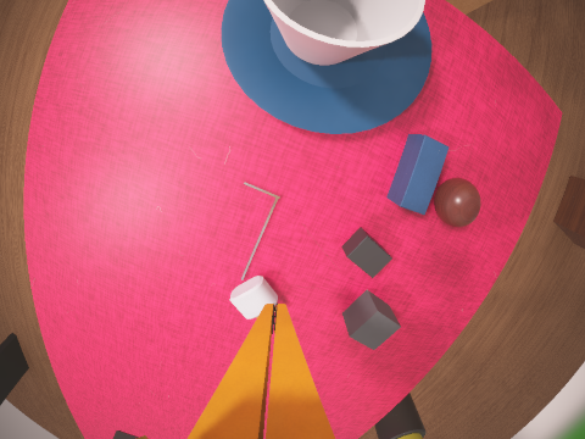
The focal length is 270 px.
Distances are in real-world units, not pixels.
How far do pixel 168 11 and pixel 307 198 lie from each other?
0.669ft

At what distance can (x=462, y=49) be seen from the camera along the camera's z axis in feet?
0.574

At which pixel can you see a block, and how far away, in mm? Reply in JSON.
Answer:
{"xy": [366, 253], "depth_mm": 208}

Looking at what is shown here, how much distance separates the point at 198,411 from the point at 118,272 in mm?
248

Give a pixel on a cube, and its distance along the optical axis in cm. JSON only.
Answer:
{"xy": [369, 320], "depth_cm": 21.4}

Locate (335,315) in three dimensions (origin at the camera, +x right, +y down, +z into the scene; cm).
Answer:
(4.3, 9.6, 25.4)

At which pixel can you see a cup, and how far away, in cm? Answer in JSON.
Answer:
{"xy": [341, 26], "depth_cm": 16.3}

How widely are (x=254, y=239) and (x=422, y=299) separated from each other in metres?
0.186

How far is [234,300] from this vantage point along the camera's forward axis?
0.714ft

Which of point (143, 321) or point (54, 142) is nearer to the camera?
point (54, 142)

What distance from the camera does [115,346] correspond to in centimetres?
26.7

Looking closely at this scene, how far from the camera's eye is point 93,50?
0.535ft

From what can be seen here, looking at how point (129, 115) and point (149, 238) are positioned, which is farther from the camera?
point (149, 238)

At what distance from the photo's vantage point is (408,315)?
0.259m

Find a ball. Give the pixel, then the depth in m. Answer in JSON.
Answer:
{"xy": [457, 203], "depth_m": 0.181}

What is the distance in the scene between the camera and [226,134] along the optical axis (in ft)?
0.647

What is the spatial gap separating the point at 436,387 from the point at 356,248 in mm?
1647

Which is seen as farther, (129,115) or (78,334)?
(78,334)

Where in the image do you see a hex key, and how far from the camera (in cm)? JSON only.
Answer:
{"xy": [265, 224], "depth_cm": 21.8}

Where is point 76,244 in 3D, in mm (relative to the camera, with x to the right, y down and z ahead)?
(-234, 27, 221)

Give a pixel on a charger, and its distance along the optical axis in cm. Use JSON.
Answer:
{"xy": [252, 296], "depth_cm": 21.6}

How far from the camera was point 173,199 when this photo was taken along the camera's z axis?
211mm

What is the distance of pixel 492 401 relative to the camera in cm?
143.4
